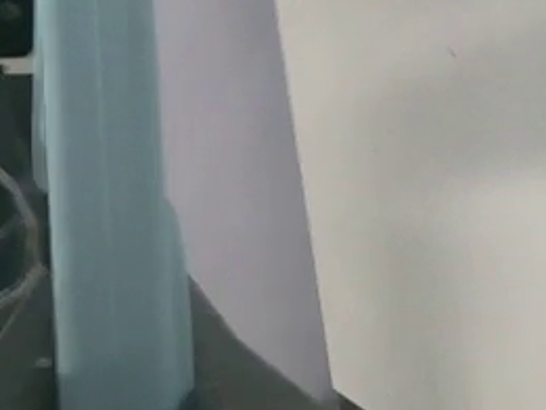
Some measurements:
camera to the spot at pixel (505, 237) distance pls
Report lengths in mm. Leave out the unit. 465
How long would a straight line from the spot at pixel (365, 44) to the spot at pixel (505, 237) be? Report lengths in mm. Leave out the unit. 187
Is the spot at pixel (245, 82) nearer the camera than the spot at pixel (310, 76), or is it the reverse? spot at pixel (310, 76)
